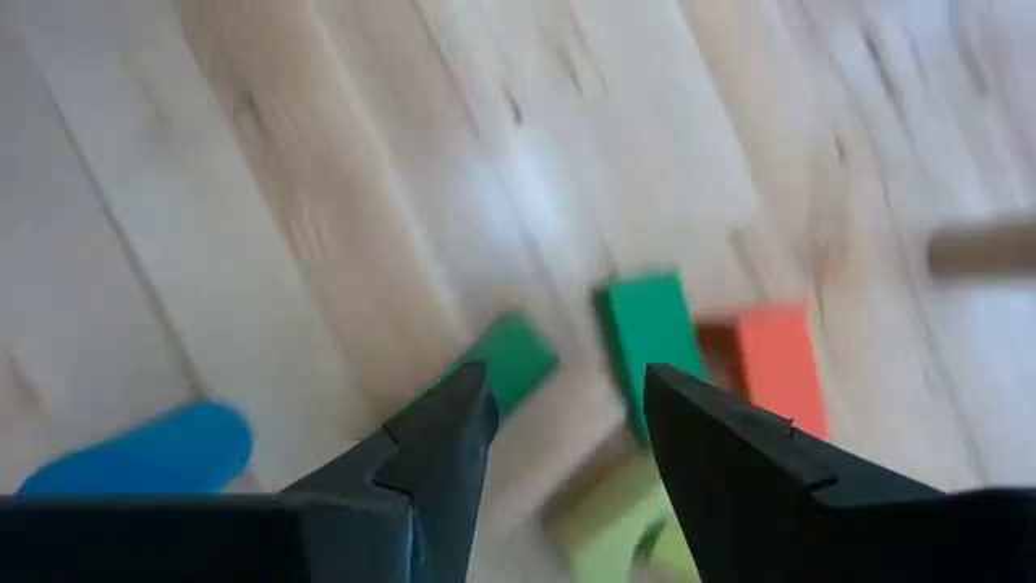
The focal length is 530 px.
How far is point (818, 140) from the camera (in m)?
0.22
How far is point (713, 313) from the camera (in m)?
0.21
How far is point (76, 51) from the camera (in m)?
0.17
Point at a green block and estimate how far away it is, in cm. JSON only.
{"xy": [641, 306], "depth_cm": 19.0}
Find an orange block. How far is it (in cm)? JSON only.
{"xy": [756, 340], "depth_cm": 18.3}
